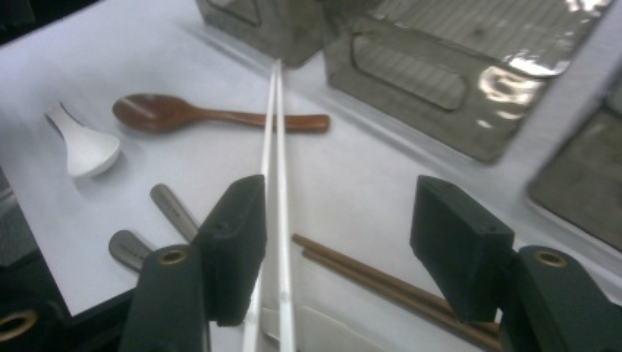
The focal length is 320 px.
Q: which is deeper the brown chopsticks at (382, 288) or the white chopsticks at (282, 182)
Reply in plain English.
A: Of the brown chopsticks at (382, 288) and the white chopsticks at (282, 182), the camera is farther from the white chopsticks.
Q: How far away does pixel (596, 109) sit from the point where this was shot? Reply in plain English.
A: Pixel (596, 109) lies at roughly 13.9 centimeters from the camera.
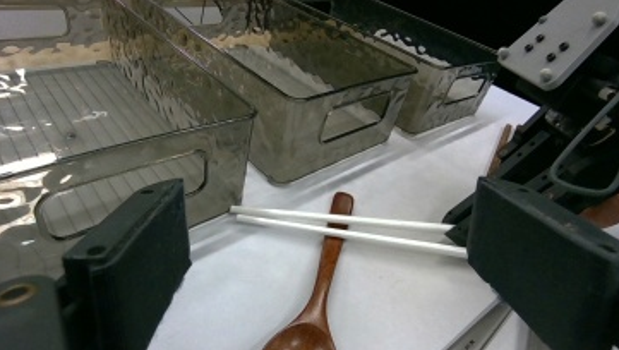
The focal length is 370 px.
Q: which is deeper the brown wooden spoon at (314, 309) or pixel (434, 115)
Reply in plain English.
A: Of the brown wooden spoon at (314, 309) and pixel (434, 115), the camera is farther from pixel (434, 115).
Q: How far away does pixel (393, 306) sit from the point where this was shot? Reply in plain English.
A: Pixel (393, 306) lies at roughly 22.3 centimeters from the camera.
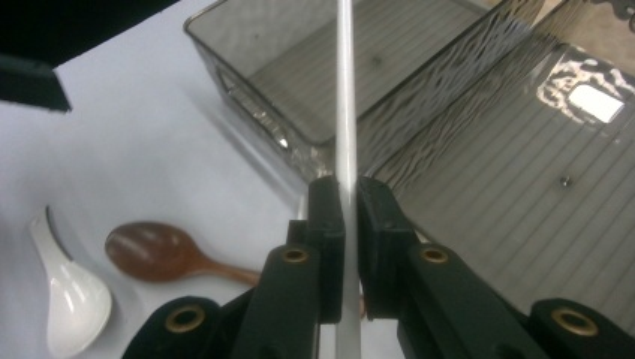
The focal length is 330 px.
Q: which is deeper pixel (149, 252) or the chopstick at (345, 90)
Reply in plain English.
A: Of pixel (149, 252) and the chopstick at (345, 90), the camera is farther from pixel (149, 252).
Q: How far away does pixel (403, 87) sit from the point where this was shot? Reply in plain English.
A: Pixel (403, 87) lies at roughly 18.8 centimeters from the camera.
